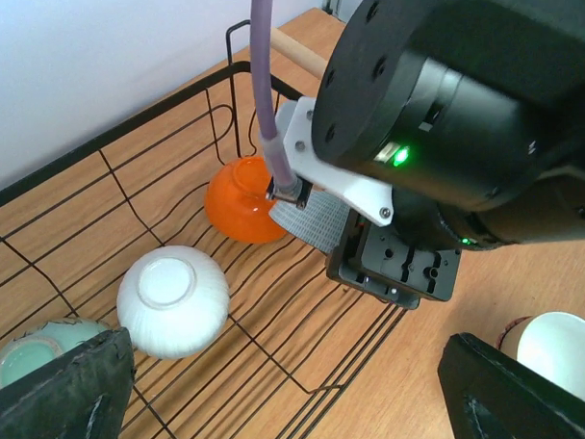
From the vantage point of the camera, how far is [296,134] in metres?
0.197

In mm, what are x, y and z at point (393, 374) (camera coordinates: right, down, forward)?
(111, 171, 417)

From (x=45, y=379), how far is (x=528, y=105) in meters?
0.128

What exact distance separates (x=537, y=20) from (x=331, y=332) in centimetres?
39.2

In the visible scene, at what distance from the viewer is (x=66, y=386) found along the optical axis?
6.7 cm

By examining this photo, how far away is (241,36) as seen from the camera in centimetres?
65.9

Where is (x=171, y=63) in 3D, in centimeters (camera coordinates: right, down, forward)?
(-18.6, -24.1, 57.4)

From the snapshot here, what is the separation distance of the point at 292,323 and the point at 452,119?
0.367 m

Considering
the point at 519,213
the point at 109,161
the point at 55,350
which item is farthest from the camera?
the point at 109,161

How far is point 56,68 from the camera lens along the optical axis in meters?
0.440

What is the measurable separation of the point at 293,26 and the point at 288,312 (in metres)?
0.558

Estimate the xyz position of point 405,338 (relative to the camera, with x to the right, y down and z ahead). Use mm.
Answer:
(131, 138, 438)

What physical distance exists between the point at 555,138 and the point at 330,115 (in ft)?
0.214

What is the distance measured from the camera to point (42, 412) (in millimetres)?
60

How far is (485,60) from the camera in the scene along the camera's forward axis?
9.1 centimetres

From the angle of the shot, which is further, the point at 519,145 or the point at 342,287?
the point at 342,287

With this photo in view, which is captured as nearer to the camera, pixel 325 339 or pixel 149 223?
pixel 325 339

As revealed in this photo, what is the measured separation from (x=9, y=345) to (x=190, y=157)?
0.950 feet

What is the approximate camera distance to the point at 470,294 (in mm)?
475

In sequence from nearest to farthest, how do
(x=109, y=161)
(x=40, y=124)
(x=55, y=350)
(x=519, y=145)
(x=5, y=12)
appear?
(x=519, y=145), (x=55, y=350), (x=5, y=12), (x=40, y=124), (x=109, y=161)

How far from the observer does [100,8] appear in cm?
43.5

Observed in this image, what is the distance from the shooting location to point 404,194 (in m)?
0.195
